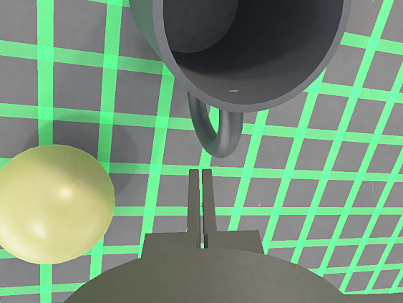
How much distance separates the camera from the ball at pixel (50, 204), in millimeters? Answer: 164 millimeters
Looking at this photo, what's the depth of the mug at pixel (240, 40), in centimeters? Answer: 18.5 centimeters
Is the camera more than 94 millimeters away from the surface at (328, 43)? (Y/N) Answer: Y
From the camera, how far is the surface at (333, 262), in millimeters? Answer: 336 millimeters
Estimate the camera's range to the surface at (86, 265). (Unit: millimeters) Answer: 262 millimeters
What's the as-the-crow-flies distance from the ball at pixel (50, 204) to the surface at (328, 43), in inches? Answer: 5.5 inches
